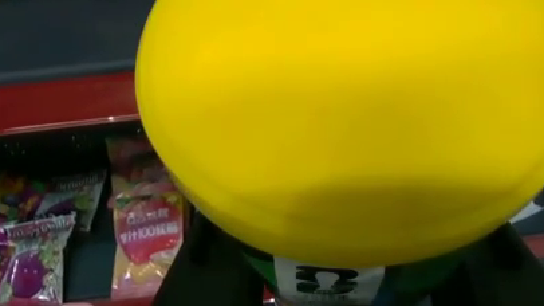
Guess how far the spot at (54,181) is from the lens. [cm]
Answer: 82 cm
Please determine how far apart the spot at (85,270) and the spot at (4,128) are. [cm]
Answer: 39 cm
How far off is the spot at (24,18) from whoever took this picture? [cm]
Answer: 44 cm
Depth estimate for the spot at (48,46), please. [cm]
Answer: 40 cm
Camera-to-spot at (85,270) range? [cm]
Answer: 71 cm
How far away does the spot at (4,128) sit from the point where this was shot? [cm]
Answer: 38 cm
